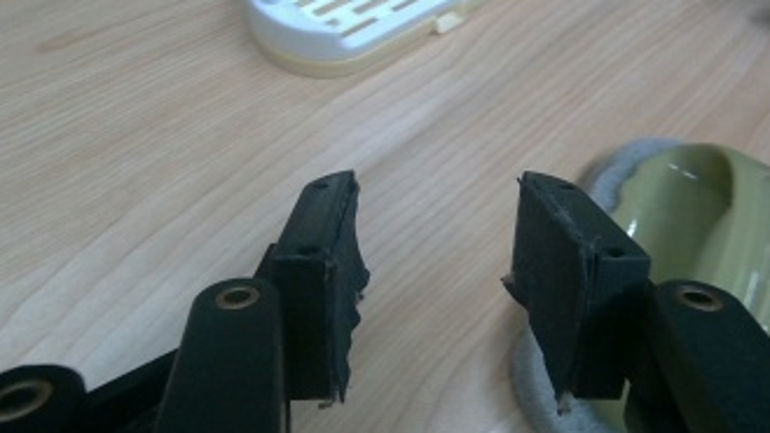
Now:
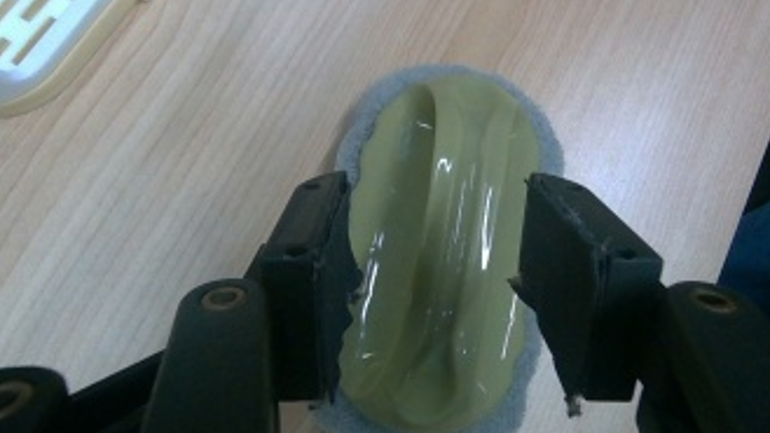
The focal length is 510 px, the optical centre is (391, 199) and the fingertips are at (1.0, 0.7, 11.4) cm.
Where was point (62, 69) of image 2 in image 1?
[368, 54]
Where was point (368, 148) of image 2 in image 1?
[630, 184]
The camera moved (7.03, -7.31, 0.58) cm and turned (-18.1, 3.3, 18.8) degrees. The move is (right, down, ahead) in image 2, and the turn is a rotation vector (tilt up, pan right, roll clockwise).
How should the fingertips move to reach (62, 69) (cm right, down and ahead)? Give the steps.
In image 1: (368, 54)
Lens distortion: small
Corrected for the turn = (368, 54) rotated by (18.1, -3.3, -18.8) degrees = (251, -119)
Parallax in x = 251 - 62 = 189 px
Pixels from centre = 251 - 391 = -140 px
Depth = (focal length × move right - pixels from centre × move ahead) / parallax = (510 × 7.03 - (-140) × 0.58) / 189 = (3585.3 - (-81.2)) / 189 = 3666.5 / 189 = 19.4 cm
Right of the camera ≈ -12.7 cm
Down from the camera ≈ -5.0 cm
From the fingertips = (right, down, depth) - fingertips = (-12.7, -5.0, 19.4) - (1.0, 0.7, 11.4) = (-13.7, -5.7, 8.0) cm
Is that point where the fingertips would close? no
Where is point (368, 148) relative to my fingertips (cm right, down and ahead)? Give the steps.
In image 1: (630, 184)
Lens distortion: small
Corrected for the turn = (630, 184) rotated by (18.1, -3.3, -18.8) degrees = (568, -58)
Parallax in y = -58 - 148 = -206 px
Pixels from centre = -58 - 199 = -257 px
Depth = (focal length × move down - pixels from centre × move ahead) / parallax = (510 × (-7.31) - (-257) × 0.58) / (-206) = (-3728.1 - (-149.06)) / (-206) = -3579.04 / (-206) = 17.4 cm
Right of the camera = (x - centre x) × depth / focal length = (368 - 391) × 17.4 / 510 = -0.8 cm
Down from the camera = (y - centre y) × depth / focal length = (148 - 199) × 17.4 / 510 = -1.7 cm
From the fingertips = (right, down, depth) - fingertips = (-0.8, -1.7, 17.4) - (1.0, 0.7, 11.4) = (-1.8, -2.4, 6.0) cm
Is that point where the fingertips would close? no
